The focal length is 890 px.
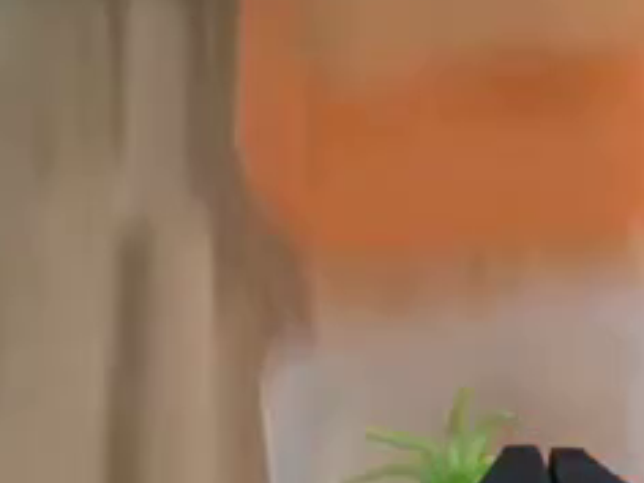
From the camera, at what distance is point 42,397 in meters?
0.375

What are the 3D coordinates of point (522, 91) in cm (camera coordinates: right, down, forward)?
(9.6, -7.1, 41.8)

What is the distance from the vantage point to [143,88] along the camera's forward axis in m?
0.474

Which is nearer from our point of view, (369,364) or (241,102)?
(369,364)

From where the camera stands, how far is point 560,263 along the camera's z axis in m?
0.360

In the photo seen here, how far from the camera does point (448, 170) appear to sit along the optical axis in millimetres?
394

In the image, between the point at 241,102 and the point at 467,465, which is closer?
the point at 467,465

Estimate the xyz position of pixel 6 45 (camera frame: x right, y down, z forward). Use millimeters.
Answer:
(-163, -102, 515)

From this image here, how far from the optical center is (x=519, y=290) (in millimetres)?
356

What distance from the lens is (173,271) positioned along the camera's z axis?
400 millimetres

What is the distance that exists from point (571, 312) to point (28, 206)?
0.839ft

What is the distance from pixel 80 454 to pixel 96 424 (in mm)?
13

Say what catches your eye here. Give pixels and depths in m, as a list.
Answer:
- lime green spider trinket (437, 467): 0.318 m

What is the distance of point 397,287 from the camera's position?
1.212 ft

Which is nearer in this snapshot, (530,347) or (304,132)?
(530,347)

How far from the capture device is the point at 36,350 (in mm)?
390

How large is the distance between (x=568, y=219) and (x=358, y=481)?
0.138m

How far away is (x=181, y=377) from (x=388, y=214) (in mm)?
108
